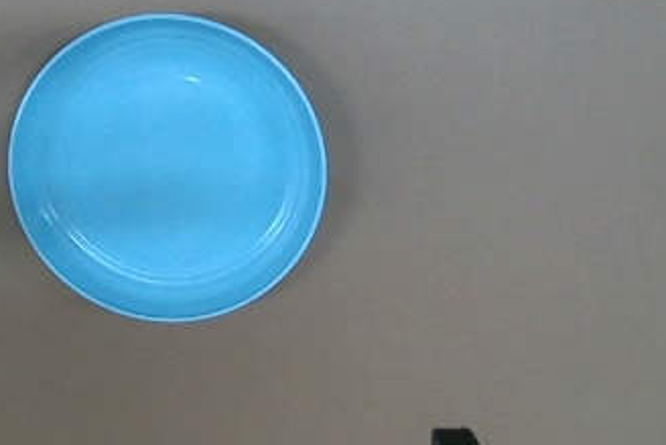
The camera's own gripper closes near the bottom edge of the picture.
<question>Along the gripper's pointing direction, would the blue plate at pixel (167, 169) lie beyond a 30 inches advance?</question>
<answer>no</answer>
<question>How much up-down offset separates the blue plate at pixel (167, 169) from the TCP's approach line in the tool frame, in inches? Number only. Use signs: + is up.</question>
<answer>0.4</answer>
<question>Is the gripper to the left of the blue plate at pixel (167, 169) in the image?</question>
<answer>no</answer>
